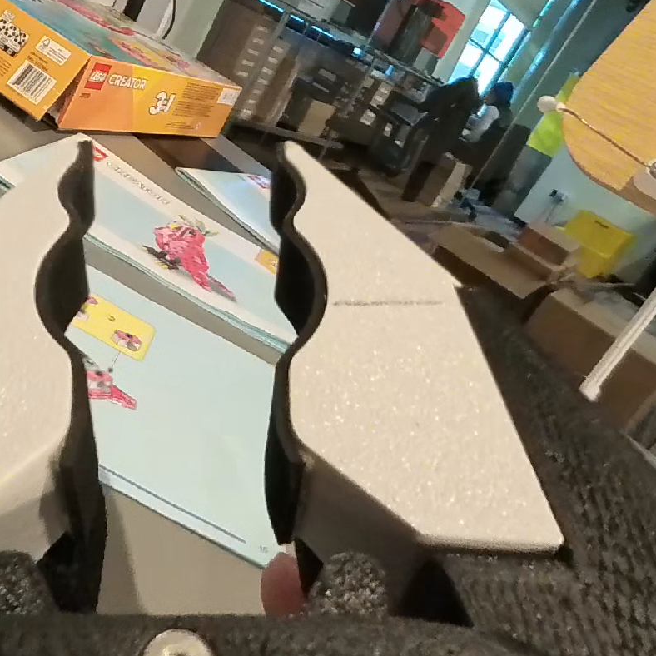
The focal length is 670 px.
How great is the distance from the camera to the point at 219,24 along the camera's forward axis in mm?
3669

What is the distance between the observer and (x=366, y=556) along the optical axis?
7.4cm

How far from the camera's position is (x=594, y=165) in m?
0.398

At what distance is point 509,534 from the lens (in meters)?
0.073

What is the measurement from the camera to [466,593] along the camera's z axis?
0.068 metres

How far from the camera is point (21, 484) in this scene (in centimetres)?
6.7
